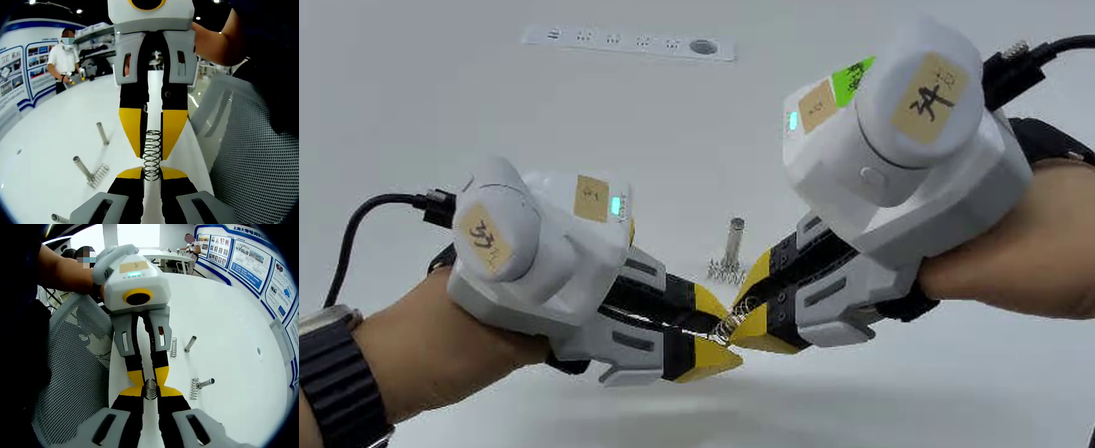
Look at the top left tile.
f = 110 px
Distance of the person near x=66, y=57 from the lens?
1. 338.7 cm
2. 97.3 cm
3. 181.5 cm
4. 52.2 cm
2. 97.3 cm
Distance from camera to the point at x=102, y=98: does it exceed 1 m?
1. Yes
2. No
2. No
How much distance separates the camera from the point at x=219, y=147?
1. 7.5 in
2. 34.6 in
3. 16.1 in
1. 7.5 in
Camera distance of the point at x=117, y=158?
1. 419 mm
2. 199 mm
2. 199 mm
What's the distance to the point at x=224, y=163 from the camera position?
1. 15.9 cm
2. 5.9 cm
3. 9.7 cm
1. 15.9 cm
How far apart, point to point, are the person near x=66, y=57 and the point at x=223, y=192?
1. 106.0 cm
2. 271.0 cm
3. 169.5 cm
3. 169.5 cm
